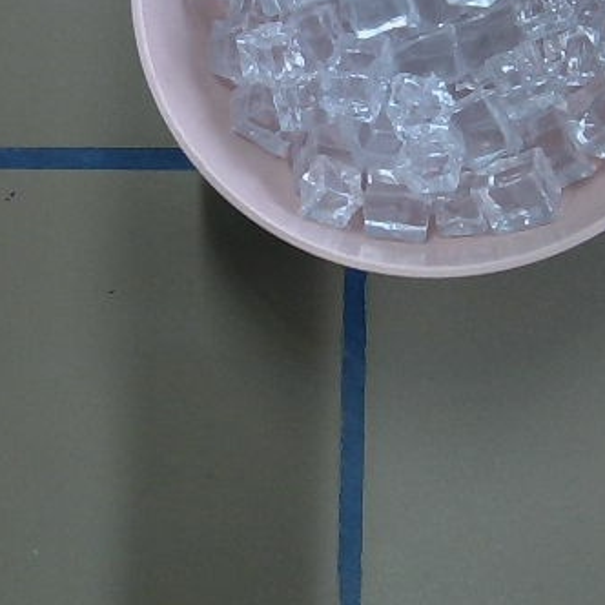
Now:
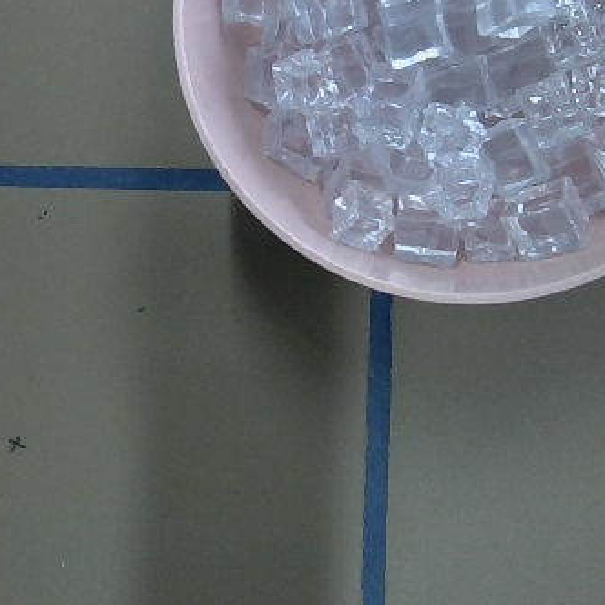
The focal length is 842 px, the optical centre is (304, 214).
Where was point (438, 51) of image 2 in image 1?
[405, 21]
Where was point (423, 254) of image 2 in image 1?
[394, 229]
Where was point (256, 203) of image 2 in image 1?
[220, 180]
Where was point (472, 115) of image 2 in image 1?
[441, 86]
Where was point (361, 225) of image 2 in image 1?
[329, 200]
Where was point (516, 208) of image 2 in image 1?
[487, 180]
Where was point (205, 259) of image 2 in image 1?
[175, 240]
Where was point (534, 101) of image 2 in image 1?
[505, 70]
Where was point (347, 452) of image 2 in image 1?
[322, 433]
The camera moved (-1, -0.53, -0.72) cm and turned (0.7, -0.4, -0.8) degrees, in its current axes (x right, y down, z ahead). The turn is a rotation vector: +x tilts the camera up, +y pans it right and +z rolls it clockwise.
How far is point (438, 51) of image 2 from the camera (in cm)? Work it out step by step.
Match in image 1: (405, 21)
Lens distortion: small
Without the rotation = (405, 21) rotated by (-0.7, 0.4, 0.8) degrees = (413, 33)
Parallax in x = 413 - 438 = -25 px
Pixels from centre = 413 - 304 = 109 px
Depth = (focal length * move right - pixels from centre * move ahead) / parallax = (842 * (-1) - 109 * (-0.72)) / (-25) = (-842 - (-78.48)) / (-25) = -763.52 / (-25) = 30.5 cm
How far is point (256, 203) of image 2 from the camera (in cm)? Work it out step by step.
Match in image 1: (220, 180)
Lens distortion: small
Without the rotation = (220, 180) rotated by (-0.7, 0.4, 0.8) degrees = (226, 189)
Parallax in x = 226 - 256 = -30 px
Pixels from centre = 226 - 304 = -78 px
Depth = (focal length * move right - pixels from centre * move ahead) / parallax = (842 * (-1) - (-78) * (-0.72)) / (-30) = (-842 - 56.16) / (-30) = -898.16 / (-30) = 29.9 cm
